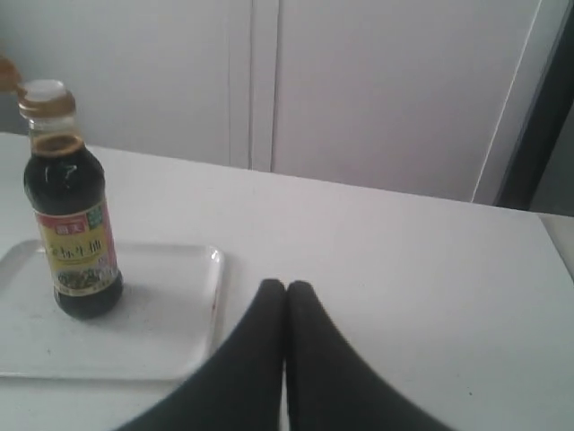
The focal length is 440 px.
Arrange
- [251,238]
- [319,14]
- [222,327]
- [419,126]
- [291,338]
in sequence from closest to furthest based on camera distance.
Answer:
[291,338]
[222,327]
[251,238]
[319,14]
[419,126]

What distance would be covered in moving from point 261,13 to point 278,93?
0.194 meters

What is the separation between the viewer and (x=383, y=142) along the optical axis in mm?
1148

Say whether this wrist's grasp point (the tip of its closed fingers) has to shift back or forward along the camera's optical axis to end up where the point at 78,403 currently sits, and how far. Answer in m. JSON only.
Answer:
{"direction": "forward", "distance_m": 0.270}

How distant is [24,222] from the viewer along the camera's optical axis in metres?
0.607

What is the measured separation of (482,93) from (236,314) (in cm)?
83.3

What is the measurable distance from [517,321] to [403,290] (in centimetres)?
12.6

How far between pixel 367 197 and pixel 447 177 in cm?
54.0

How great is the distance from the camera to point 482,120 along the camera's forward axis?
106.4cm

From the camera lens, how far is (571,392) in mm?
426

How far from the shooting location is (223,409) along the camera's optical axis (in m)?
0.062

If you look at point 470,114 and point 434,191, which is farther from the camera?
point 434,191

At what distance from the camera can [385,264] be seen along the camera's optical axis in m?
0.570

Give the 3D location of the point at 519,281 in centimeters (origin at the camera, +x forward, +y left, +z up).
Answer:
(55.9, -29.3, -10.6)

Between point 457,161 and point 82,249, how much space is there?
0.961m

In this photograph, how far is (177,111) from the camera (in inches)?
48.65

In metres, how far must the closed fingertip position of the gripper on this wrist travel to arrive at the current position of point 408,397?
0.348

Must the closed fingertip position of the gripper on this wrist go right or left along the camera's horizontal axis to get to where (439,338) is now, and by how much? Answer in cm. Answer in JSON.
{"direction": "right", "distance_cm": 16.4}

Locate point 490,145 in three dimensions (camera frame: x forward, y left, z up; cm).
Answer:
(109.7, -50.3, 12.6)

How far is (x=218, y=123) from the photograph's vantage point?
1227 mm

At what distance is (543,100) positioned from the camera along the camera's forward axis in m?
1.011

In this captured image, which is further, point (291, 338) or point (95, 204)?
point (95, 204)

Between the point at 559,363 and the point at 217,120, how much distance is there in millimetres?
978

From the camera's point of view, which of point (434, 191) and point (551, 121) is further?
point (434, 191)

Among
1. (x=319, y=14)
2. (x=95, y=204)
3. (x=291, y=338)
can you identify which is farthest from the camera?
(x=319, y=14)

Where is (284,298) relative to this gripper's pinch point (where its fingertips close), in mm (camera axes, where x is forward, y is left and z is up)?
(-17, 0, 8)

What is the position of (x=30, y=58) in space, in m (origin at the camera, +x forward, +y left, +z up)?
(1.245, 0.711, 0.385)
